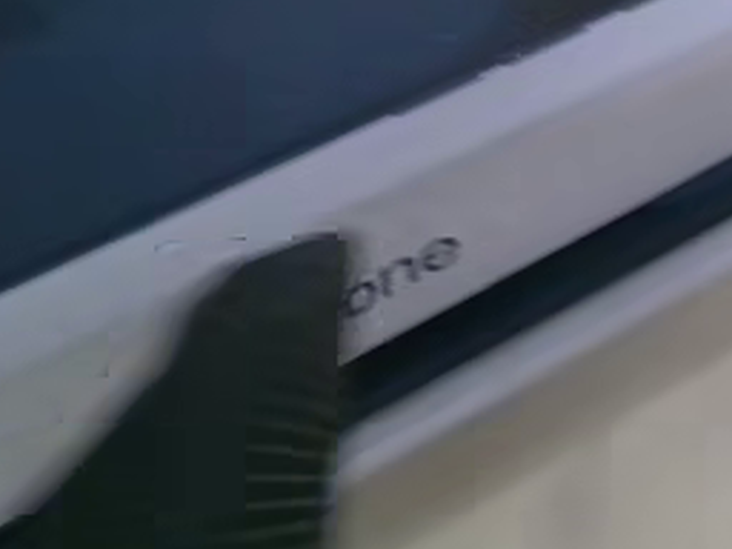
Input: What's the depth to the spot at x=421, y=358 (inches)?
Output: It's about 5.5 inches away.
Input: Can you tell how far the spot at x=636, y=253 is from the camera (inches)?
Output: Its depth is about 5.6 inches.
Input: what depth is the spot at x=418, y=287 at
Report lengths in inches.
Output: I'd say 5.0 inches.
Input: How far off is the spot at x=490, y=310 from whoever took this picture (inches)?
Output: Close to 5.5 inches.
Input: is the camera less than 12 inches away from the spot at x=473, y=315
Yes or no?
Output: Yes.
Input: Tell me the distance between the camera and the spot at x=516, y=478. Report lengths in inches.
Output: I'd say 5.5 inches.
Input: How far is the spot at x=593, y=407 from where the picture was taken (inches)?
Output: It's about 5.7 inches away.
